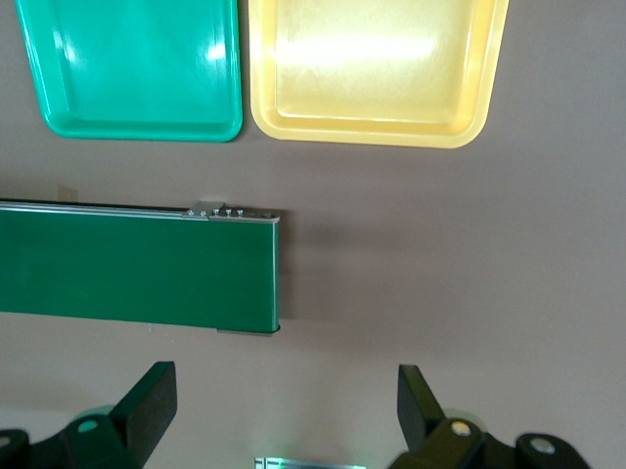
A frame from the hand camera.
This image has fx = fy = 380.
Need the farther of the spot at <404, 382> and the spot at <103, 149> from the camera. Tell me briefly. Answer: Farther: the spot at <103, 149>
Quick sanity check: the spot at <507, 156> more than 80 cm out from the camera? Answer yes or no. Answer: No.
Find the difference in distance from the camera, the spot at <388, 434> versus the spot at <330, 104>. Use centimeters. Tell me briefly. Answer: Around 17 cm, I think.
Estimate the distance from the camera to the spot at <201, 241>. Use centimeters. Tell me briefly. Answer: Around 45 cm.
